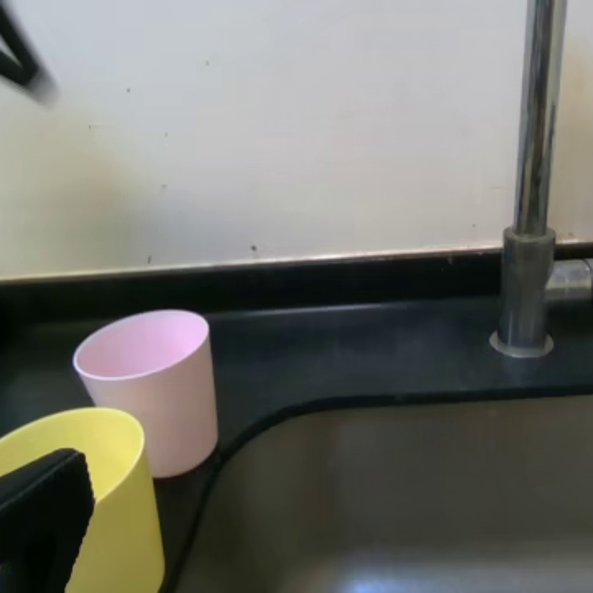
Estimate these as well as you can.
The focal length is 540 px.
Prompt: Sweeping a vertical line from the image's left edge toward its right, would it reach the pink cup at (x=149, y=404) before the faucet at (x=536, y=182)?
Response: Yes

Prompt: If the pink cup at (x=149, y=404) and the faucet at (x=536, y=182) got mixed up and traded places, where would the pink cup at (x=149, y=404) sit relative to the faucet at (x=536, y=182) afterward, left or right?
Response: Right

